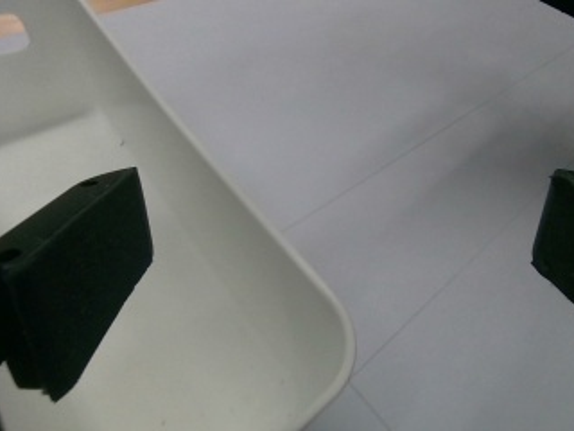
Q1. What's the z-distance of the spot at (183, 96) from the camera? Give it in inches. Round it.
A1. 13 in

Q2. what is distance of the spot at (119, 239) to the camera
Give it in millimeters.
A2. 81 mm

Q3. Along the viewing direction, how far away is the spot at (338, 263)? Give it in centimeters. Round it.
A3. 24 cm

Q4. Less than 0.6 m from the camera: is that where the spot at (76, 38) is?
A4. Yes

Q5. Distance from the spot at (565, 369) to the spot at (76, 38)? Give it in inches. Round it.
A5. 14 in

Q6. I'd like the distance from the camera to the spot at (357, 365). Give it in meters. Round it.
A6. 0.21 m

